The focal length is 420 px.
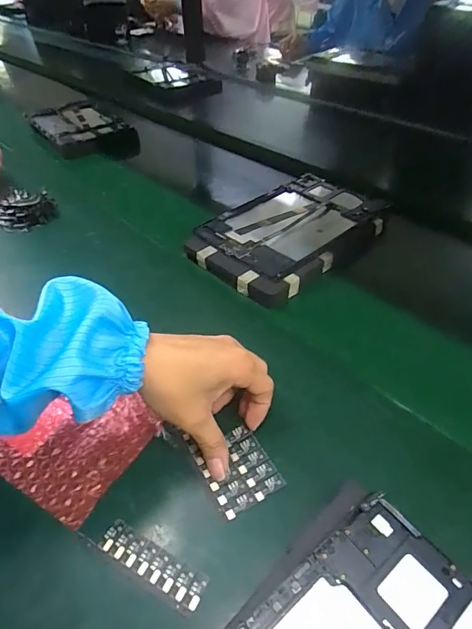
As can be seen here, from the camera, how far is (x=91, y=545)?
290mm

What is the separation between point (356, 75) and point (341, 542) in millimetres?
982

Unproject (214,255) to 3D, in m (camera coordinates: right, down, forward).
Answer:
(-0.026, -0.072, 0.508)

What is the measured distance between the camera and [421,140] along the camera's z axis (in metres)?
0.926

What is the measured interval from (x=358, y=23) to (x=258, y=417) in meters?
1.377

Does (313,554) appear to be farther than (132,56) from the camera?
No

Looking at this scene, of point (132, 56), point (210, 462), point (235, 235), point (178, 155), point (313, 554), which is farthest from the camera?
point (132, 56)

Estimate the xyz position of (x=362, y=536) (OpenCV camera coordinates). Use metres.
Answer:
(0.079, 0.140, 0.264)

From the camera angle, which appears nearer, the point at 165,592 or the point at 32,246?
the point at 165,592

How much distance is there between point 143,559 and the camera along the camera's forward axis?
0.927 feet

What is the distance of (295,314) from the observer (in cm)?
46.0

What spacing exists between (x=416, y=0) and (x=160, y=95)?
2.356ft

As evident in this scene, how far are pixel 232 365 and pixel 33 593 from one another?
195 millimetres

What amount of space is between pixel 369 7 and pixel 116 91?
30.82 inches

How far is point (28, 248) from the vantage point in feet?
1.905

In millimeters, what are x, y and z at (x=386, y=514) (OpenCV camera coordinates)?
(98, 130, 273)

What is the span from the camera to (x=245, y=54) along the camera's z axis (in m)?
1.232

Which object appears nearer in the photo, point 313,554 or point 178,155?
point 313,554

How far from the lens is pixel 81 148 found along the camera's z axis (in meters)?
0.786

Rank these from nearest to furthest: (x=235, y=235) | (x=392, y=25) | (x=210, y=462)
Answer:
(x=210, y=462)
(x=235, y=235)
(x=392, y=25)

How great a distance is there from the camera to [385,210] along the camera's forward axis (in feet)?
1.878

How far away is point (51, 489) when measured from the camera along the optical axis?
316mm

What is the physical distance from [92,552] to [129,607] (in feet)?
0.145
